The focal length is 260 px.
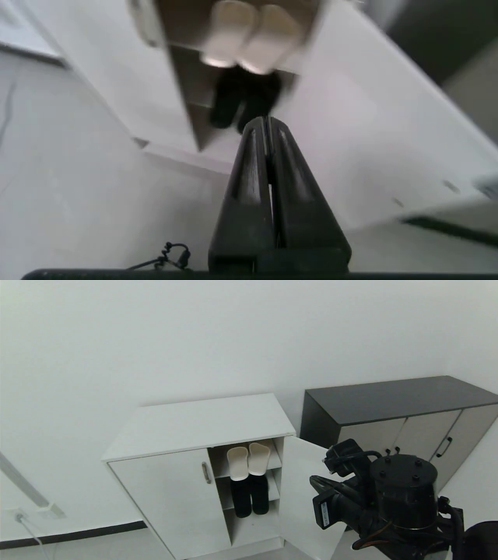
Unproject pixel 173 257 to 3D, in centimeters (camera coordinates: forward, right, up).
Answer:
(85.3, -25.2, -40.0)

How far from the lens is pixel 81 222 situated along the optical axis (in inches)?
35.27

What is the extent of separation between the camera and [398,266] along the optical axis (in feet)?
2.734

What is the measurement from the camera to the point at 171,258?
852mm

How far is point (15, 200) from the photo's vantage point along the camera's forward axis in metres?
0.931

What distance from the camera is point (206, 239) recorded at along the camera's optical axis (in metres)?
0.858

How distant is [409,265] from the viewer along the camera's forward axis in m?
0.835

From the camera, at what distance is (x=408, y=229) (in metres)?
0.887

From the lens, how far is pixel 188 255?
83.4 cm

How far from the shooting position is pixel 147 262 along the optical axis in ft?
2.728
